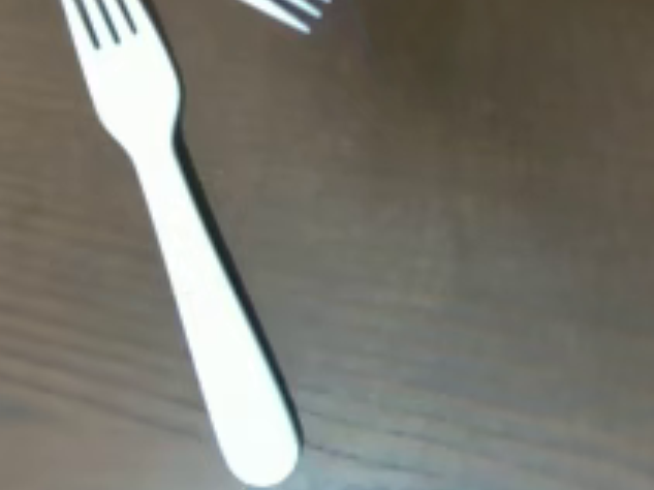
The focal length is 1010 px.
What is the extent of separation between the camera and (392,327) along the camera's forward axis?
0.298 meters

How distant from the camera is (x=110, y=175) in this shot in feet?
1.012

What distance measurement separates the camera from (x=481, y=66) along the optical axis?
0.296 metres

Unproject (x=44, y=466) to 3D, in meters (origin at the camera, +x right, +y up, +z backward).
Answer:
(-0.086, -0.068, -0.309)

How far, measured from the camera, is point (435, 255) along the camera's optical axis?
297 millimetres

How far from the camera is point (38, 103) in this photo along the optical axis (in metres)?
0.311

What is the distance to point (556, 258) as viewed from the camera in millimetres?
293

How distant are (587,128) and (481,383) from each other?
0.264ft

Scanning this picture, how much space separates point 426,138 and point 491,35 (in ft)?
0.117

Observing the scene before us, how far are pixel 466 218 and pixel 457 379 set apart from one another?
0.156 feet

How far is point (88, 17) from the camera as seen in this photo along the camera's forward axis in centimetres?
30.9

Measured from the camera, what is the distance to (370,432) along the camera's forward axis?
29.8 cm

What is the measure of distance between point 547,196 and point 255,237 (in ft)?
0.285

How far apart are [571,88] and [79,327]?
16.4 centimetres

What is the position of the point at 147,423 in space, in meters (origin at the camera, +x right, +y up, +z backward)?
(-0.054, -0.054, -0.306)

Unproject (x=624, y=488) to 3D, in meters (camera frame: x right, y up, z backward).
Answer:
(0.087, -0.071, -0.290)

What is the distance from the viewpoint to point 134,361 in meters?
0.307

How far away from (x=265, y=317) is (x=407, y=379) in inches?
1.82
